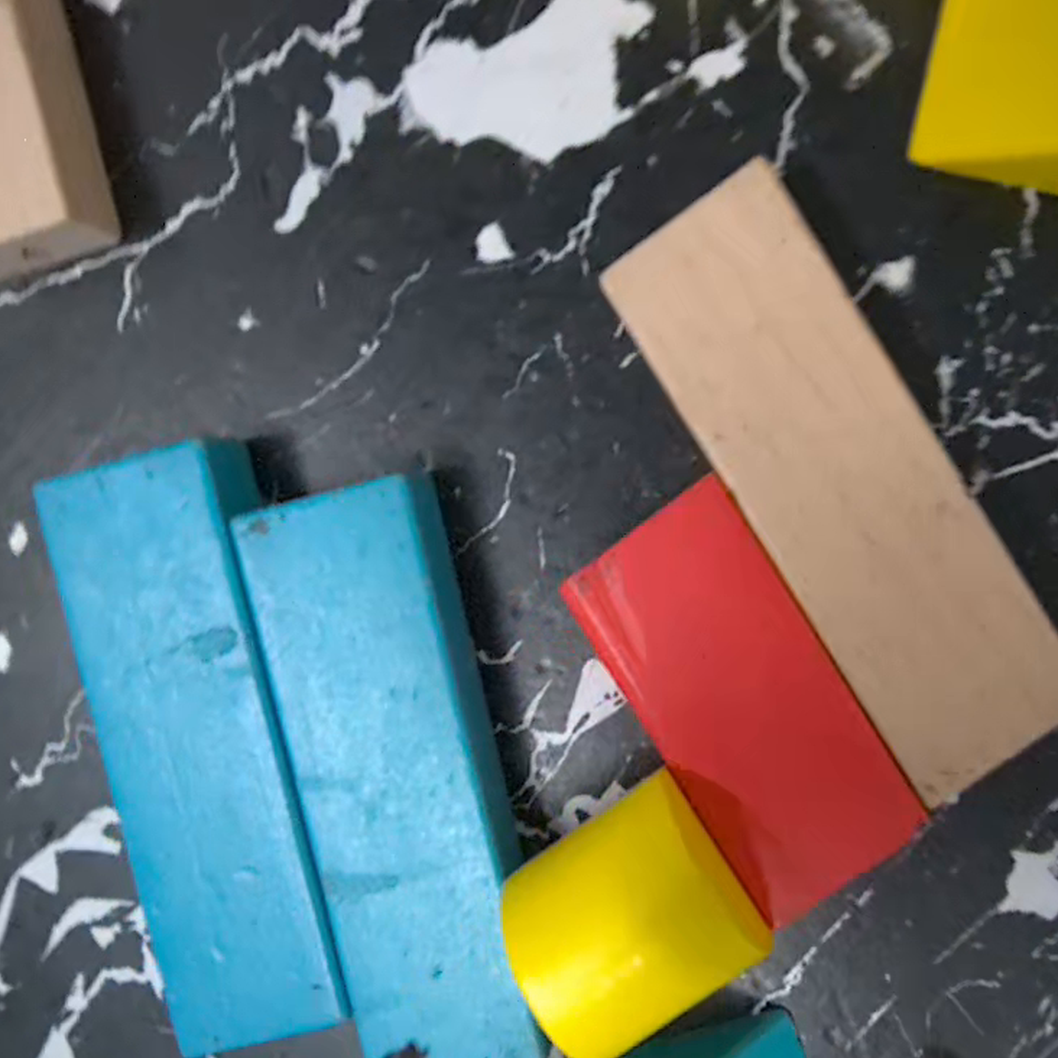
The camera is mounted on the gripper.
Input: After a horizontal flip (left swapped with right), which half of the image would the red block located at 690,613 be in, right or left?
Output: Left.
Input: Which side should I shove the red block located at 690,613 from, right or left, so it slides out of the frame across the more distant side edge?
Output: Right.
